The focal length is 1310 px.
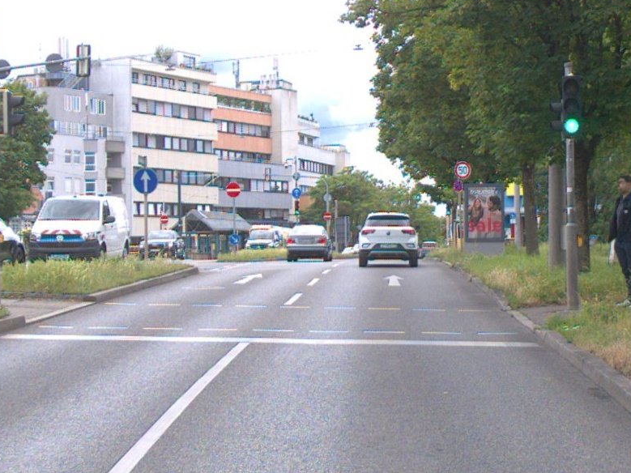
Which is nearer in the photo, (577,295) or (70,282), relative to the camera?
(577,295)

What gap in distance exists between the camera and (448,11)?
21577 mm

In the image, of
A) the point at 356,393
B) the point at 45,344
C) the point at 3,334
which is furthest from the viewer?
the point at 3,334

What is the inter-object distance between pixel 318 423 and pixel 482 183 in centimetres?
4798

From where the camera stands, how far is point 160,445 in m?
8.42

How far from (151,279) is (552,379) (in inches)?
605

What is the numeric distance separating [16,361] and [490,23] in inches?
571

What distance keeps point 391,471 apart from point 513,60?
59.0ft

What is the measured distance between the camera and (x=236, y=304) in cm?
2101

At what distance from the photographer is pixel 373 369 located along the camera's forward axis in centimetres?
1227

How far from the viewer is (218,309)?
20.1m

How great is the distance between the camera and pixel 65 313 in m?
18.6

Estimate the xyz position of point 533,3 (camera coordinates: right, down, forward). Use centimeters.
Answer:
(378, -384, 2243)

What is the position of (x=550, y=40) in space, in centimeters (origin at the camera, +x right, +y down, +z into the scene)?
(438, -347, 2409)

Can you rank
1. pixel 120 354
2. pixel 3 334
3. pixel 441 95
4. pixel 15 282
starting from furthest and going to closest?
pixel 441 95, pixel 15 282, pixel 3 334, pixel 120 354

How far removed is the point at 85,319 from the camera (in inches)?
712

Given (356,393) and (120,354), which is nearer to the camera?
(356,393)

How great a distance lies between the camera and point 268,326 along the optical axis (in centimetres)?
1704

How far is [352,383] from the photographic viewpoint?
11245 mm

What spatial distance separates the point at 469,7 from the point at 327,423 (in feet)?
43.5

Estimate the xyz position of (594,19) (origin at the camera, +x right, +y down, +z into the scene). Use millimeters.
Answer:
(4727, -3486, 21881)

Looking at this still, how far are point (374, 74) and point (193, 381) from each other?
25656 millimetres

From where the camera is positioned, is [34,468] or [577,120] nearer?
[34,468]
